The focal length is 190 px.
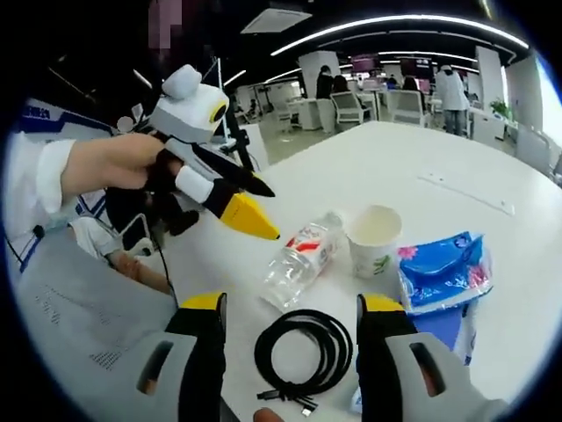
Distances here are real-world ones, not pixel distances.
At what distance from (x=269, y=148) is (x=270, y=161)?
80.4cm

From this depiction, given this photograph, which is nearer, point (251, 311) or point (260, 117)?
point (251, 311)

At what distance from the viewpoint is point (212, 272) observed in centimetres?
30.8

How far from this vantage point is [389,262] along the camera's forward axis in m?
0.200

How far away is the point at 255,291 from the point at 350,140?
0.673 m

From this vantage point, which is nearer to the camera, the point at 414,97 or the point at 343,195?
the point at 343,195

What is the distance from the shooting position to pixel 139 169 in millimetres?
137

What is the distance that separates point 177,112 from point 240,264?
0.835ft

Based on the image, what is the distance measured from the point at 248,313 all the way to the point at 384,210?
0.227 m

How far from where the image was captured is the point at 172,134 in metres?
0.139

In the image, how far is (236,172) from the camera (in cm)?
23.0

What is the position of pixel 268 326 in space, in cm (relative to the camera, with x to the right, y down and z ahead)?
(-2.6, 14.4, 20.7)

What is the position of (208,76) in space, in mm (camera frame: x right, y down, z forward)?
(-238, -407, 403)

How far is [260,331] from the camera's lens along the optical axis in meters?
0.204

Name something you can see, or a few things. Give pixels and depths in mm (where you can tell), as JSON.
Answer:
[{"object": "cable coil", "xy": [303, 350]}, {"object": "bottle", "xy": [303, 259], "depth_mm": 224}]

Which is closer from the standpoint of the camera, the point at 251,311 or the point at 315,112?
the point at 251,311

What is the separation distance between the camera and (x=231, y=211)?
141mm

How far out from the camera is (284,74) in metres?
4.453
